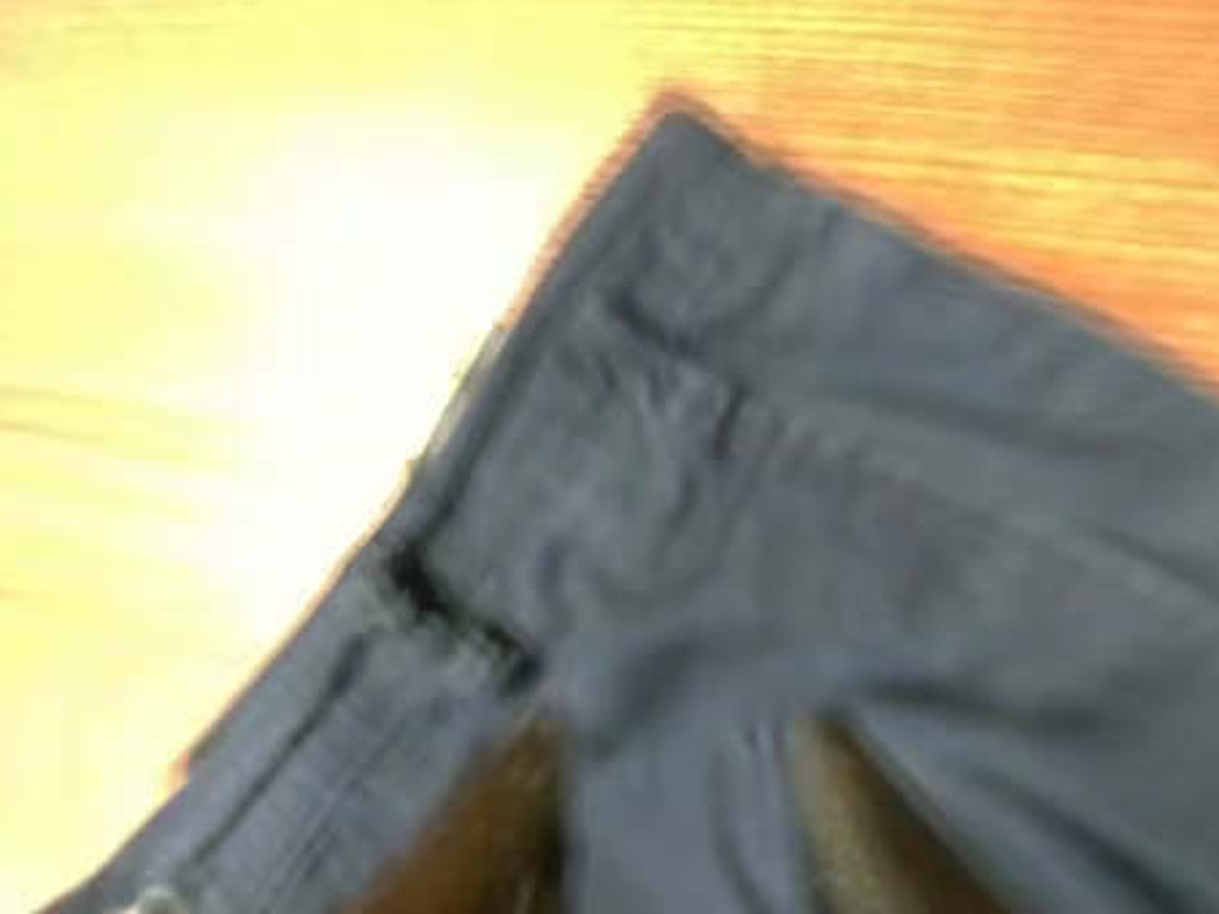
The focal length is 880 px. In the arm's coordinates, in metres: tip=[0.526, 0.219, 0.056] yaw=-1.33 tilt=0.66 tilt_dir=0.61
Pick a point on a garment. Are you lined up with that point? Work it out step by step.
Garment: pixel (820, 490)
Spot straight below the gripper: (795, 686)
Error right in the picture ≈ 0.005 m
Error up in the picture ≈ 0.034 m
Picture right, in the arm's axes = (cos(yaw), sin(yaw)) = (cos(-1.33), sin(-1.33)) = (0.238, -0.971)
Picture up, in the arm's axes = (-sin(yaw), cos(yaw)) = (0.971, 0.238)
Move = error right × picture right + error up × picture up = 0.005 × (0.238, -0.971) + 0.034 × (0.971, 0.238) = (0.034, 0.003) m
Goal = tip + move = (0.526, 0.219) + (0.034, 0.003) = (0.560, 0.222) m
Distance to move = √(0.034² + 0.003²) = 0.034 m
Lined up (within 0.02 m)? 0.034 ≥ 0.02, so no
